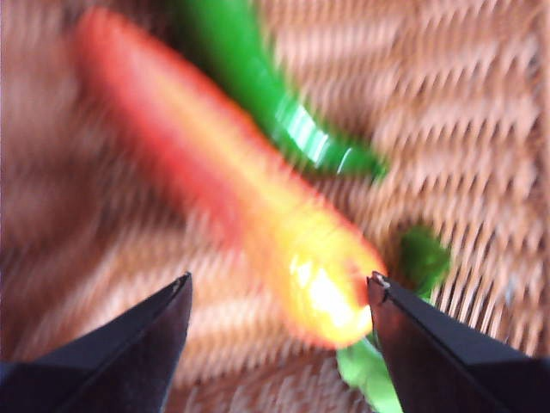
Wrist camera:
My fingers reach the carrot at (258, 207) once I move 0.9 cm to the left, 2.3 cm up and 2.1 cm forward.
